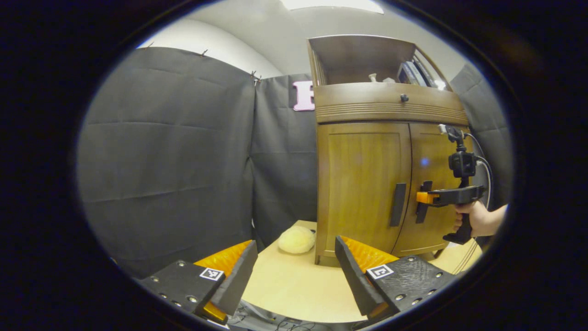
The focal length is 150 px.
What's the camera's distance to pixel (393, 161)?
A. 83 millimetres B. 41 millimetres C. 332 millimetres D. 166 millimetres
C
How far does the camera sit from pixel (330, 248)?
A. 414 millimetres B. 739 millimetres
A
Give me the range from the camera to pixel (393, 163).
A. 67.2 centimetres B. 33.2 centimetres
B
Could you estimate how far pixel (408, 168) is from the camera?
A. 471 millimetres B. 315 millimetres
B
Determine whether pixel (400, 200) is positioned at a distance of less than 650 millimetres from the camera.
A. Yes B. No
A
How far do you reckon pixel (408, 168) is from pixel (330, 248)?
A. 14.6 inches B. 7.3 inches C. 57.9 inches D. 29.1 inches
A
